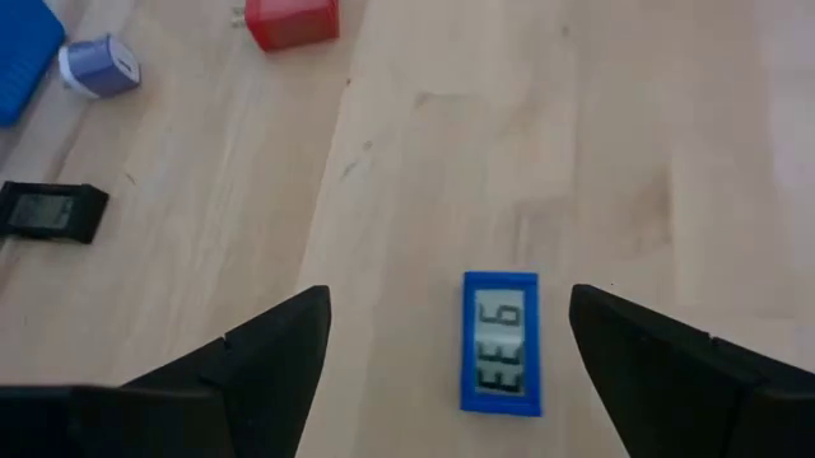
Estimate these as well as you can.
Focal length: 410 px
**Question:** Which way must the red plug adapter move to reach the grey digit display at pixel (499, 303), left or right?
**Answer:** Right

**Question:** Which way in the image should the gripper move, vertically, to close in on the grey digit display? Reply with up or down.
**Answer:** Down

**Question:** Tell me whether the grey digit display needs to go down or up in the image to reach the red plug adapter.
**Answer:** Up

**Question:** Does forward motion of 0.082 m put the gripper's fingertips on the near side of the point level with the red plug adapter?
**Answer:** Yes

